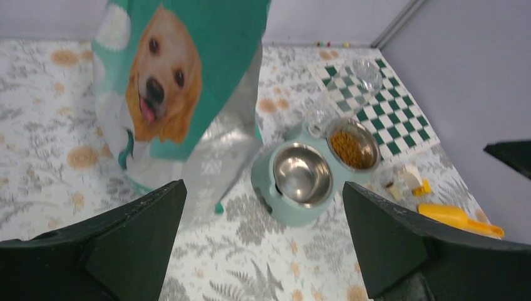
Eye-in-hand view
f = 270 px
### Of the yellow plastic scoop located at (448, 214) and the teal bag located at (178, 47), which sits deeper in the scene?
The yellow plastic scoop is further away.

### Width of the pale teal feeder stand located at (299, 172) please.
6.0 inches or so.

### From the teal bag located at (178, 47), how far is the yellow plastic scoop located at (448, 214)?
It's about 26.0 inches.

### What's the distance from my viewpoint to the pale teal feeder stand located at (299, 172)?
It's roughly 20.6 inches from the lens.

